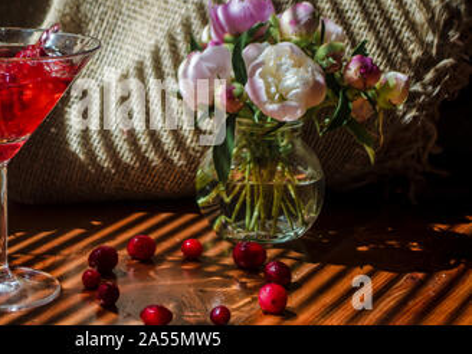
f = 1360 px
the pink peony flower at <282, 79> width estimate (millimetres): 53
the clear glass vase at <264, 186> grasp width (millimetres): 77
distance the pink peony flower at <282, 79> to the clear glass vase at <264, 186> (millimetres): 83
